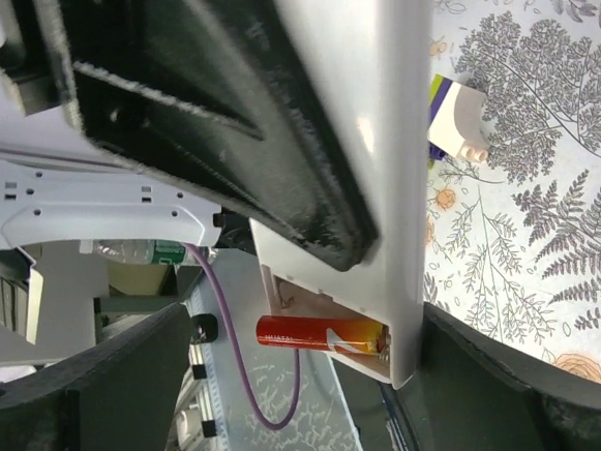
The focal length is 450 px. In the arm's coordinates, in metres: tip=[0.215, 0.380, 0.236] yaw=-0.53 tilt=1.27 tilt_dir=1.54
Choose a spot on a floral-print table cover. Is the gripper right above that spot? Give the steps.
Floral-print table cover: pixel (561, 271)
Going straight down, the gripper lands at: (299, 308)
Gap right in the image ≈ -0.036 m, after correcting for the viewing angle (in raw pixels, the point is right of the landing spot)
Gap up in the image ≈ 0.023 m
Image right, in the arm's axes = (cos(yaw), sin(yaw)) = (cos(-0.53), sin(-0.53)) = (0.863, -0.506)
Image up, in the arm's axes = (-sin(yaw), cos(yaw)) = (0.506, 0.863)
Move = gap right · image right + gap up · image up = -0.036 · (0.863, -0.506) + 0.023 · (0.506, 0.863) = (-0.019, 0.038) m
New position = tip + move = (0.215, 0.380) + (-0.019, 0.038) = (0.196, 0.418) m
Distance to move = √((-0.019)² + 0.038²) = 0.042 m
Lined up (within 0.02 m)? 0.042 ≥ 0.02, so no
